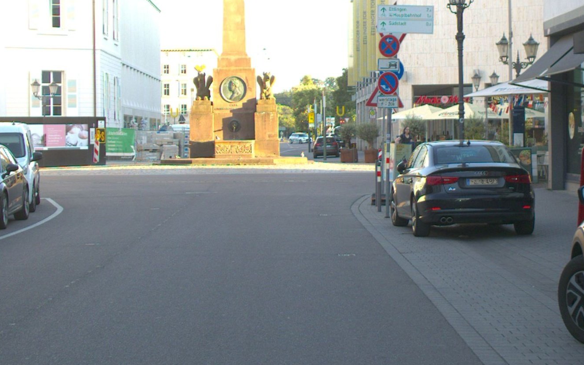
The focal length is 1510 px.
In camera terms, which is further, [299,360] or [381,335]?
[381,335]

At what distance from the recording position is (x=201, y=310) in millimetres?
12884

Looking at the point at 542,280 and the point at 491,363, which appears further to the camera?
the point at 542,280

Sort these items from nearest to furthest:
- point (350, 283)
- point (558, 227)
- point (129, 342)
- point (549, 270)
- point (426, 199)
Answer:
point (129, 342), point (350, 283), point (549, 270), point (426, 199), point (558, 227)

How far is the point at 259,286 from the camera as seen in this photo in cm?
1493

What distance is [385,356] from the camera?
10306mm

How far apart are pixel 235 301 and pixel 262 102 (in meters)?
47.8

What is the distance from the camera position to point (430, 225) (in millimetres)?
21968

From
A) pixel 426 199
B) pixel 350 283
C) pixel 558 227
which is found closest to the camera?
pixel 350 283

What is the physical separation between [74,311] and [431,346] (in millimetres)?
3384

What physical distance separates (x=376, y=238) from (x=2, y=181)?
5688mm

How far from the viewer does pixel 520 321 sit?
12293 mm

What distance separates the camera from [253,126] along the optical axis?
200ft

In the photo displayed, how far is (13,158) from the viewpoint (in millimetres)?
25586

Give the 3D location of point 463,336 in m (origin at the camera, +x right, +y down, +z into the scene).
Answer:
(1.30, 1.16, 11.44)

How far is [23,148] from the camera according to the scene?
27.1 m

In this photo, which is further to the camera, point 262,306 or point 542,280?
point 542,280

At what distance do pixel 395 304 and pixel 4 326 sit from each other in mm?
3564

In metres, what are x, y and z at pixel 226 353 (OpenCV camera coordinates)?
(-0.45, 1.19, 10.52)

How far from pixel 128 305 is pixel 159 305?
0.27 m

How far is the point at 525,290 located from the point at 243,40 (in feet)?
156

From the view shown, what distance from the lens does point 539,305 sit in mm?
13485

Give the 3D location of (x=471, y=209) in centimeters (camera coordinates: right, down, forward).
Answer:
(252, 38, 2121)
